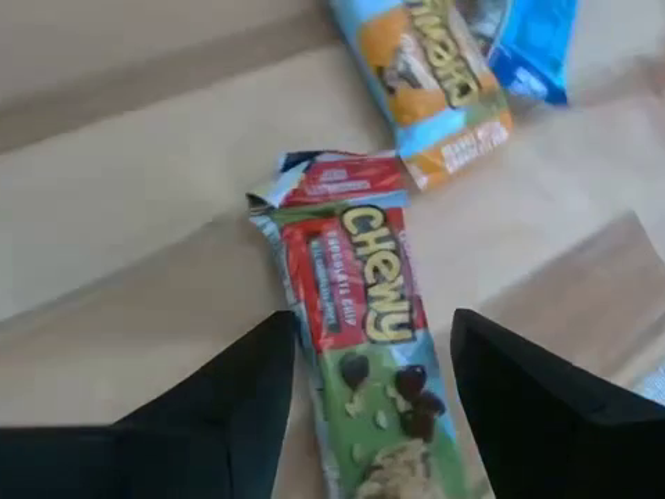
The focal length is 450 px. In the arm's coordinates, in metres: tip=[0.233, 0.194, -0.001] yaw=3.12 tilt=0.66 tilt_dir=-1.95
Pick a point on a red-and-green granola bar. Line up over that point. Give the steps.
Red-and-green granola bar: at (358, 333)
Spot straight below the gripper: (374, 327)
Error right in the picture ≈ -0.007 m
Error up in the picture ≈ -0.002 m
Picture right, in the arm's axes = (cos(yaw), sin(yaw)) = (cos(3.12), sin(3.12)) = (-1.000, 0.022)
Picture up, in the arm's axes = (-sin(yaw), cos(yaw)) = (-0.022, -1.000)
Move = error right × picture right + error up × picture up = -0.007 × (-1.000, 0.022) + (-0.002) × (-0.022, -1.000) = (0.007, 0.002) m
New position = tip + move = (0.233, 0.194) + (0.007, 0.002) = (0.240, 0.196) m
Distance to move = √(0.007² + 0.002²) = 0.007 m
Lined up before moving (within 0.02 m)? 0.007 < 0.02, so yes
